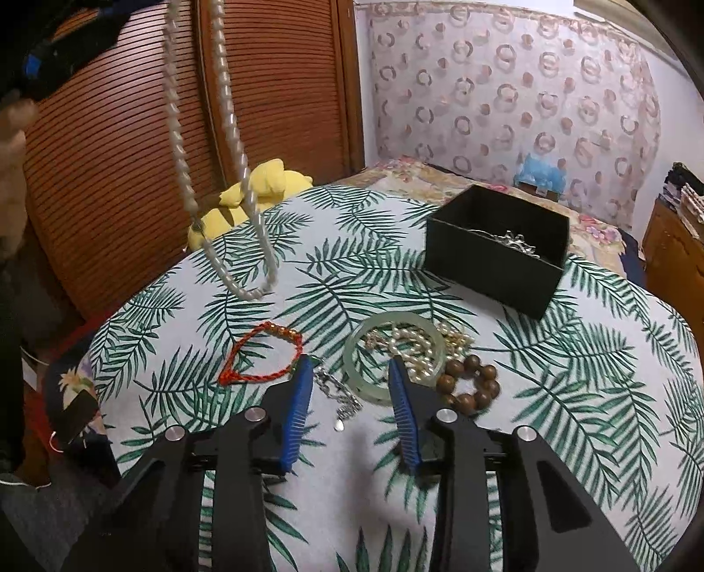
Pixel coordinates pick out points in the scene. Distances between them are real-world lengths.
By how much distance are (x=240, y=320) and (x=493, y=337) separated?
216mm

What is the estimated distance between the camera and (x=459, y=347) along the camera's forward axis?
0.183 meters

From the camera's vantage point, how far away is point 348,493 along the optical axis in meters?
0.122

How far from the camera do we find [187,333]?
0.223 metres

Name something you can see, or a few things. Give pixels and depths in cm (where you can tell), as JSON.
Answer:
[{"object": "red cord bracelet", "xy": [264, 356]}, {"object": "silver chain", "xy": [339, 394]}, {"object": "brown wooden bead bracelet", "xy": [468, 387]}, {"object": "green jade bangle", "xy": [354, 361]}, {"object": "short pearl string", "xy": [413, 347]}, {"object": "palm-leaf cloth", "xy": [572, 396], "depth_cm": 13.9}]

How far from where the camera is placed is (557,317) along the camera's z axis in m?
0.195

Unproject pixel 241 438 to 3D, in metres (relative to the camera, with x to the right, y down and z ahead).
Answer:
(-0.030, 0.039, 0.063)

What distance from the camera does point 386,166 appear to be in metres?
1.323

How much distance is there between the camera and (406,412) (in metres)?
0.082

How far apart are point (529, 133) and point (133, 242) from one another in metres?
2.303

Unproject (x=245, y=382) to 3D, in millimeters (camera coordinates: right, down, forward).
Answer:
(-77, 63, 183)

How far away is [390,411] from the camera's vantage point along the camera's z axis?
159 mm

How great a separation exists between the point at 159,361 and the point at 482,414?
265mm

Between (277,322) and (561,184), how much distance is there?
6.748 feet

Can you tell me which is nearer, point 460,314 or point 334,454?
point 334,454

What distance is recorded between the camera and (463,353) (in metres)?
0.183

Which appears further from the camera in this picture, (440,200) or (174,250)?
(440,200)

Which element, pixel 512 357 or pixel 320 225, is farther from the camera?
pixel 320 225
